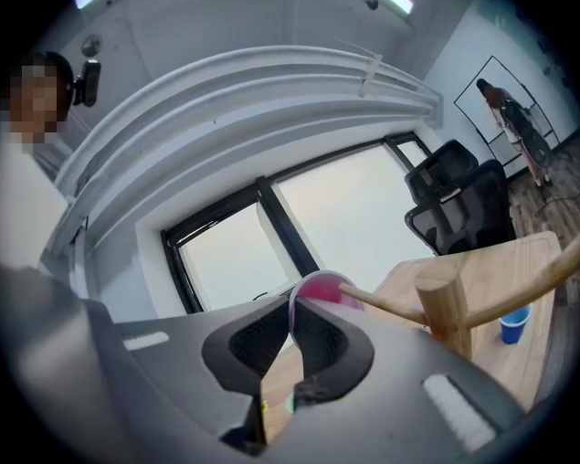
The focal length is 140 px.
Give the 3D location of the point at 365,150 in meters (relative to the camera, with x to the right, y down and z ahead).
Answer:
(0.863, -0.934, 1.314)

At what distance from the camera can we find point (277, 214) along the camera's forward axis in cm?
98.3

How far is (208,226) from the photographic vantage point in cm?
98.2

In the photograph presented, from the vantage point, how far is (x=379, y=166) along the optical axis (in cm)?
128.5

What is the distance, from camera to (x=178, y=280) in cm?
83.4

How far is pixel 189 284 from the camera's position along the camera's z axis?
0.882 metres

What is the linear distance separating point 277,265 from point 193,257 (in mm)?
683

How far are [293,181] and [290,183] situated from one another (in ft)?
0.124

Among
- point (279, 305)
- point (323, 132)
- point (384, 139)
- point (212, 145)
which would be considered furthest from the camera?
point (384, 139)

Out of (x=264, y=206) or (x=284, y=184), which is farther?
(x=284, y=184)

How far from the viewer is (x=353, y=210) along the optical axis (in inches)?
44.59

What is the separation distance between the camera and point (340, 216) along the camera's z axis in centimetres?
111.1

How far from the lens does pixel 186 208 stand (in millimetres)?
879

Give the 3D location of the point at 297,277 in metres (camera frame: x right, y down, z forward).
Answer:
(0.053, 0.332, 0.982)

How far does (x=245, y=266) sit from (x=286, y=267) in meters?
0.307

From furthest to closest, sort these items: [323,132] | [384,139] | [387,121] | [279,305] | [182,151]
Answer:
[384,139] > [387,121] > [323,132] > [182,151] > [279,305]

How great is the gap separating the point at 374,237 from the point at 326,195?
22.28 inches

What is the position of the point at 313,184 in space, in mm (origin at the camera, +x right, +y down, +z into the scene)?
(209, -425, 1169)

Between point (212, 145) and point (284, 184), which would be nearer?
point (212, 145)

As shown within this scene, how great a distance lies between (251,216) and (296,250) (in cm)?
44.4

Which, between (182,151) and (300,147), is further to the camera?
(300,147)

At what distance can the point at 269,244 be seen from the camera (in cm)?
103.7

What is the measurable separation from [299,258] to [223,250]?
57.9cm
